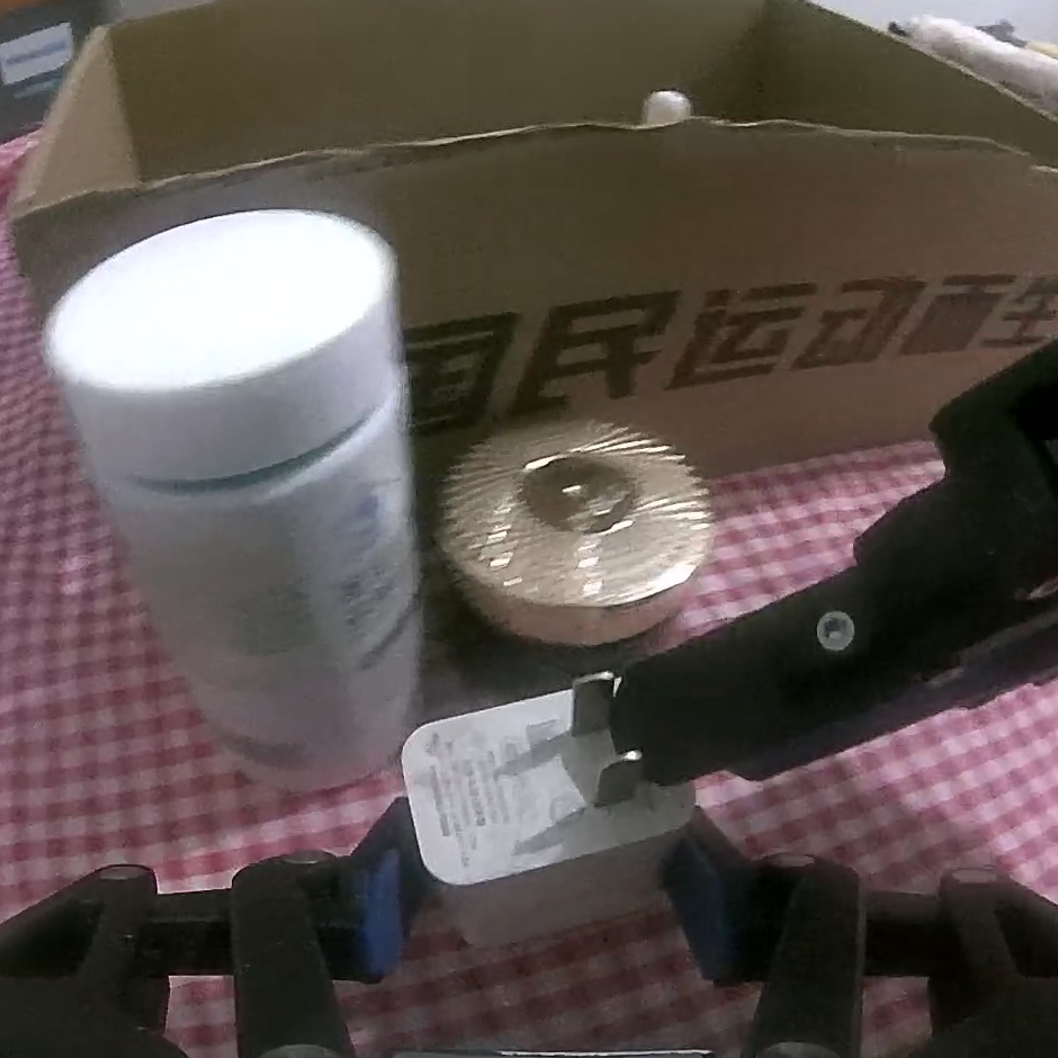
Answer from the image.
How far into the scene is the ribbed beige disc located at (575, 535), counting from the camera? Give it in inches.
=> The ribbed beige disc located at (575, 535) sits about 6.5 in away.
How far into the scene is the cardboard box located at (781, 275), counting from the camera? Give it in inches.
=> The cardboard box located at (781, 275) sits about 7.2 in away.
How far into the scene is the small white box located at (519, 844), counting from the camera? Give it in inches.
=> The small white box located at (519, 844) sits about 4.5 in away.
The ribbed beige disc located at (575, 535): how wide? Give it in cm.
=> 5.4 cm
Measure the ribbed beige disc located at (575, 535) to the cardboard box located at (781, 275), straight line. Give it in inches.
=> approx 3.3 in
